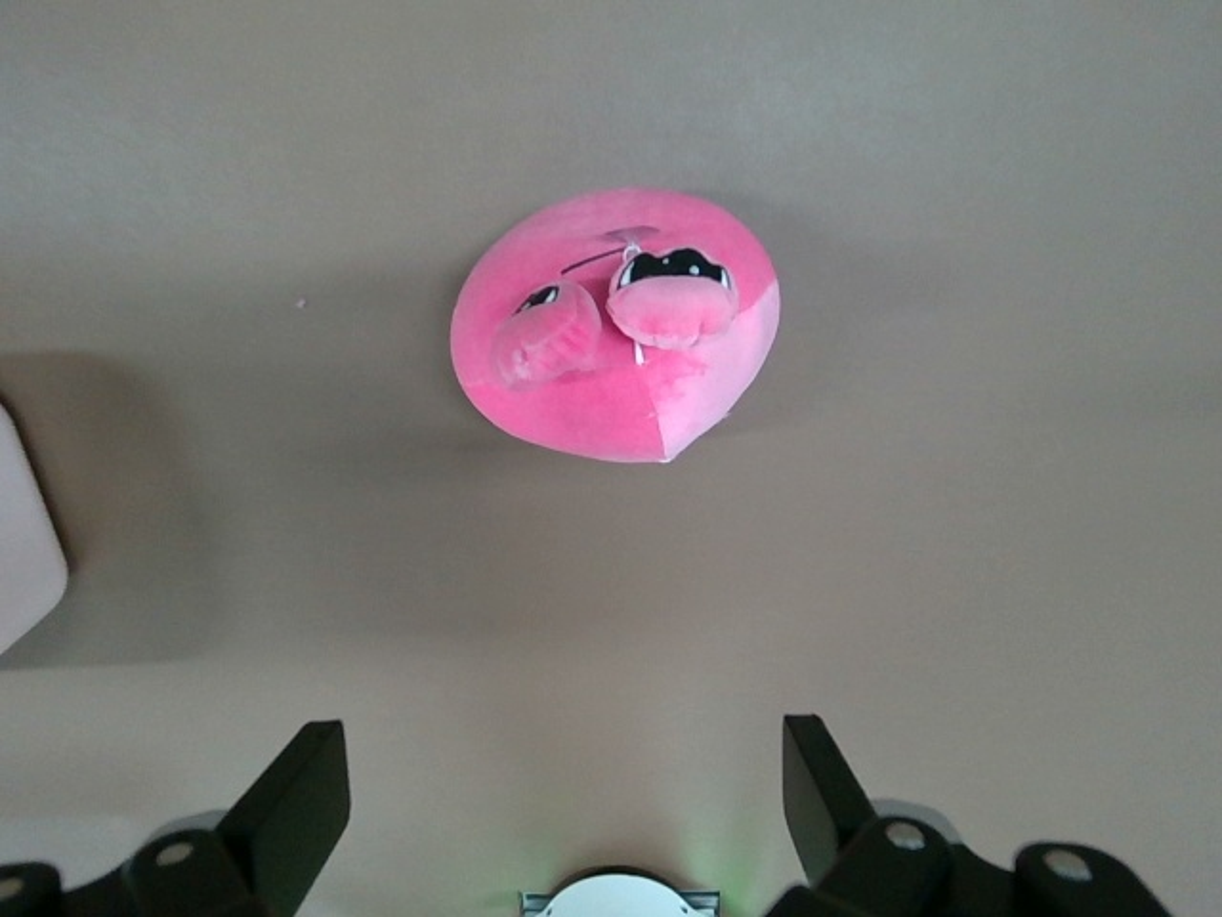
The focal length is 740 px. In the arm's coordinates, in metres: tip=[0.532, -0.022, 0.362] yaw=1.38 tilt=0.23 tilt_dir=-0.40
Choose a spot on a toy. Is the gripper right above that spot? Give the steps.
Toy: pixel (613, 325)
Going straight down, the gripper lands at: (611, 428)
Error right in the picture ≈ 0.003 m
Error up in the picture ≈ 0.055 m
Picture right, in the arm's axes = (cos(yaw), sin(yaw)) = (cos(1.38), sin(1.38)) = (0.190, 0.982)
Picture up, in the arm's axes = (-sin(yaw), cos(yaw)) = (-0.982, 0.190)
Move = error right * picture right + error up * picture up = 0.003 * (0.190, 0.982) + 0.055 * (-0.982, 0.190) = (-0.053, 0.013) m
New position = tip + move = (0.532, -0.022) + (-0.053, 0.013) = (0.479, -0.009) m
Length of the move = sqrt((-0.053)^2 + 0.013^2) = 0.055 m
Lined up (within 0.02 m)? 0.055 >= 0.02, so no
